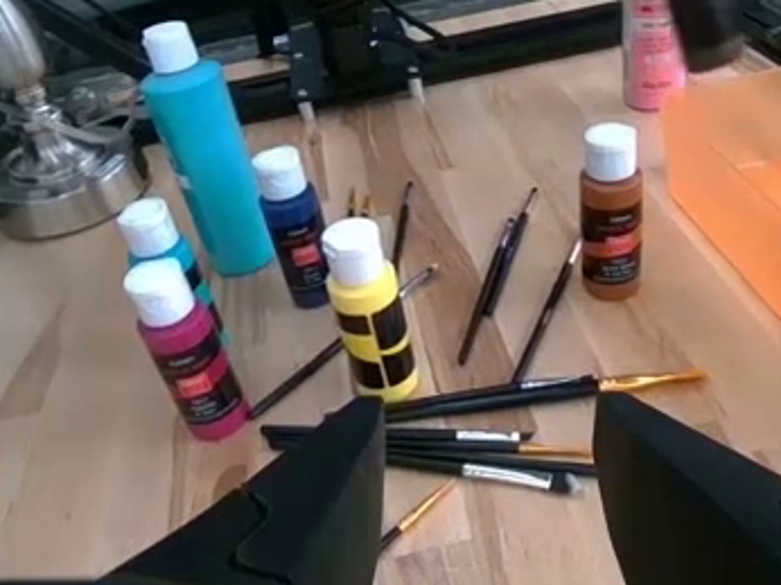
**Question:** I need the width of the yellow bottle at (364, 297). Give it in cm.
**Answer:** 3.2 cm

